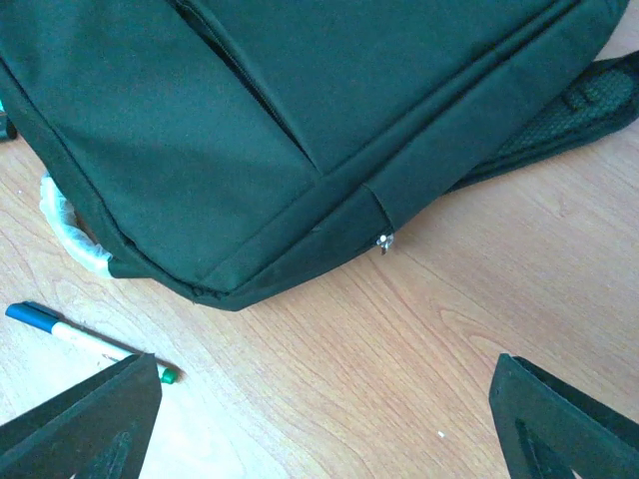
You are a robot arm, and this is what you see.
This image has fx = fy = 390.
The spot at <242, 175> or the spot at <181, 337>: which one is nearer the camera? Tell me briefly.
The spot at <242, 175> is closer to the camera.
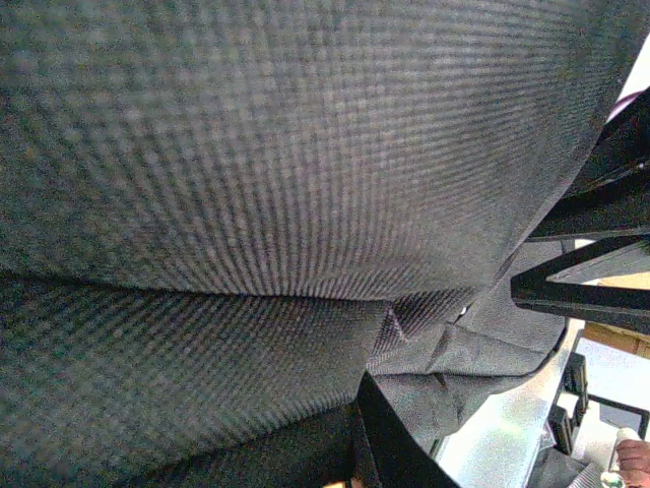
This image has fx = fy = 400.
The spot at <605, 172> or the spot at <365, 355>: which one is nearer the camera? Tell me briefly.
The spot at <365, 355> is closer to the camera.
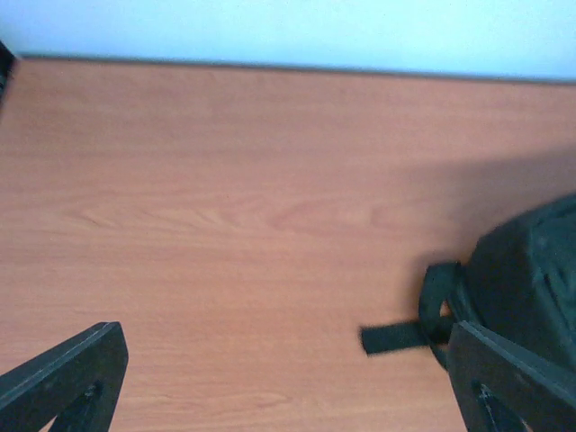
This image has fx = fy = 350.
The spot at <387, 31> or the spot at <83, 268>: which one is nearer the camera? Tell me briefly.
The spot at <83, 268> is closer to the camera.
